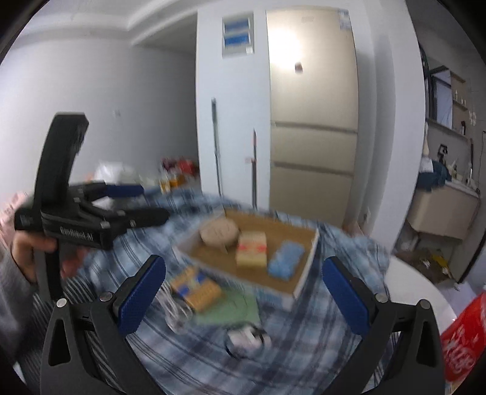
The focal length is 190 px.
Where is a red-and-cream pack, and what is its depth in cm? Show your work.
Location: (251, 248)
Endpoints: (236, 250), (267, 250)
Span in pixels = 267 − 236 = 31 px
Real span ≈ 6.1 cm
Distance from the camera = focal length × real span / span in pixels = 190 × 6.1 / 31 = 37.4 cm
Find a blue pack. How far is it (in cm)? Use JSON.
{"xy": [285, 260], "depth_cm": 32.0}
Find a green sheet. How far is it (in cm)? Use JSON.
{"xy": [234, 308], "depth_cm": 25.6}
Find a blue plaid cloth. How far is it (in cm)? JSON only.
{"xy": [303, 349], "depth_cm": 18.5}
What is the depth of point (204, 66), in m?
1.527
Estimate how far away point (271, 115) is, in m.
1.030
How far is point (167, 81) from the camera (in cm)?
258.1
